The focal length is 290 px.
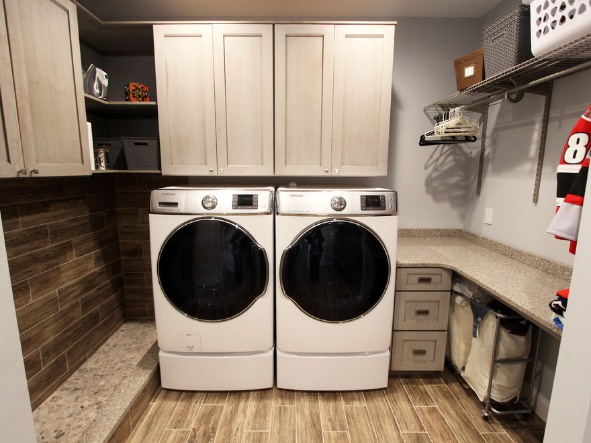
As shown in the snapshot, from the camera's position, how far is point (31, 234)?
4.68 ft

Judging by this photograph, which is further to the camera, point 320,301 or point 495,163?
point 495,163

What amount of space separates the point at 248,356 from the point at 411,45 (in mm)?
2455

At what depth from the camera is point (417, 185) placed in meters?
2.31

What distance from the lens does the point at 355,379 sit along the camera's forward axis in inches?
68.6

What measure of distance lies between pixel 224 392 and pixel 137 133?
196cm

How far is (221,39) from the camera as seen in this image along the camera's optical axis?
173 centimetres

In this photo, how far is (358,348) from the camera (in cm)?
170

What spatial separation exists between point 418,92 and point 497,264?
4.43ft

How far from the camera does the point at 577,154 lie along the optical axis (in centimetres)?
107

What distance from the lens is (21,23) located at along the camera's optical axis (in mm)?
1137

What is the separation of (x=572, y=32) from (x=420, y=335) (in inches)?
63.4

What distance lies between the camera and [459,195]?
232 centimetres

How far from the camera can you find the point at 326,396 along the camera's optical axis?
176 centimetres

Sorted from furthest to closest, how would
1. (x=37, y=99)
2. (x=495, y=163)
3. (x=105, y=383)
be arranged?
(x=495, y=163) > (x=105, y=383) > (x=37, y=99)

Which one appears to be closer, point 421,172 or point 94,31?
point 94,31

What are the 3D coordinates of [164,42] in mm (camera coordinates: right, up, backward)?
(-810, 1102, -1732)

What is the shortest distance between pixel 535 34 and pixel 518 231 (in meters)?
1.11

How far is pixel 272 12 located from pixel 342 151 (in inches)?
45.2

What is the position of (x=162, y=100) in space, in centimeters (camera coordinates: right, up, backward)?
(-85, 77, -178)

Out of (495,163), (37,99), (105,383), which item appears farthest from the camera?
(495,163)

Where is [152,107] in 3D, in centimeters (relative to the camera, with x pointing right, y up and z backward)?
(-97, 78, -191)

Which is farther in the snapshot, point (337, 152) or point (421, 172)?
point (421, 172)
